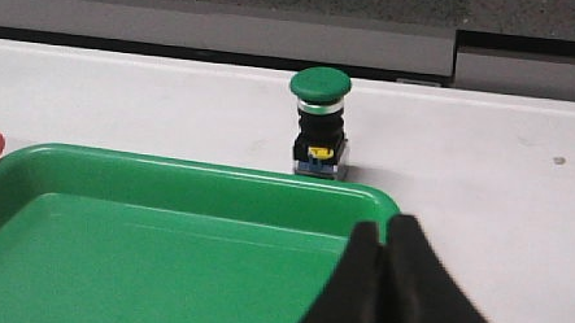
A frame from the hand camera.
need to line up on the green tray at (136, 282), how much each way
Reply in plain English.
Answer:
Roughly 5in to the left and 6in down.
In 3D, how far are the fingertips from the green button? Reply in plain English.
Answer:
Close to 11in.
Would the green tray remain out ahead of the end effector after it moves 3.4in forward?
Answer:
yep
